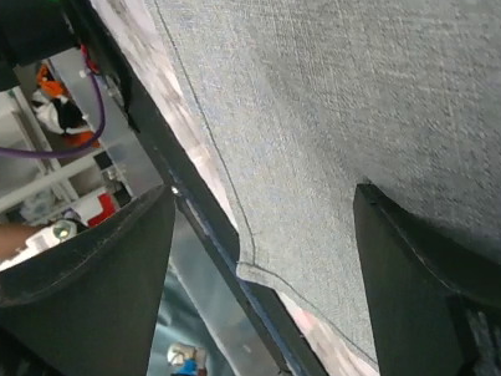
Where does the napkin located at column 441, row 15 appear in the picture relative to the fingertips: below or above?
above
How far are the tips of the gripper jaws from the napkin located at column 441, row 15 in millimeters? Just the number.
81
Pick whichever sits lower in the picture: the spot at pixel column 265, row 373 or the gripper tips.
the spot at pixel column 265, row 373
